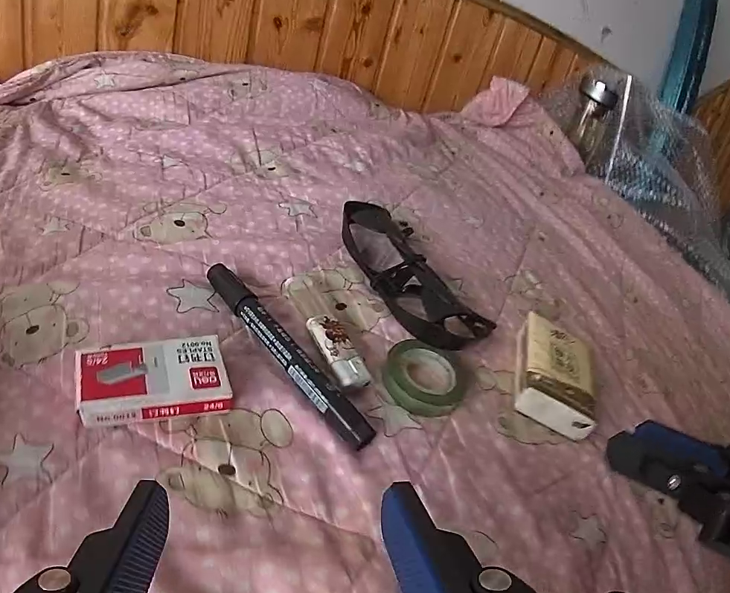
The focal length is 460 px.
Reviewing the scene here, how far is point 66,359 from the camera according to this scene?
0.189 m

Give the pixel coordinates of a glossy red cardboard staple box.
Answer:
(155,382)

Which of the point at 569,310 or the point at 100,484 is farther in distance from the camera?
the point at 569,310

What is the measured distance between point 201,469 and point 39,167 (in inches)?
12.19

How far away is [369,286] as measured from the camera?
0.998 ft

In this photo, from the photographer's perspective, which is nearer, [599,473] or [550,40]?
[599,473]

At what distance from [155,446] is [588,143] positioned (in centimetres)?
78.1

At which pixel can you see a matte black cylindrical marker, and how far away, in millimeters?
(291, 356), 227 millimeters

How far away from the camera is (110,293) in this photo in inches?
9.00

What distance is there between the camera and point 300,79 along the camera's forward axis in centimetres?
51.5

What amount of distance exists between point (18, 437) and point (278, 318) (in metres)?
0.153

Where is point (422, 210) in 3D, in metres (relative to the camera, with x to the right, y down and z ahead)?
(0.054, -0.079, 0.413)

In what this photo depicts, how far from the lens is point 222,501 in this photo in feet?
0.545

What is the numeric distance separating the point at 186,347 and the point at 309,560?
113 millimetres

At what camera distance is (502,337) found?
1.019 feet

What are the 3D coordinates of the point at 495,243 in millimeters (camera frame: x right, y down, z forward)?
(123, -51, 414)

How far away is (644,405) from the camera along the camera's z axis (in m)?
0.313

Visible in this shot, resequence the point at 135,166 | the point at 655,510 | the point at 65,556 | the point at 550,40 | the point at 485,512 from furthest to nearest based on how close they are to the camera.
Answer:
1. the point at 550,40
2. the point at 135,166
3. the point at 655,510
4. the point at 485,512
5. the point at 65,556

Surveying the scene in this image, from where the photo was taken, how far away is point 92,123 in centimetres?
39.2
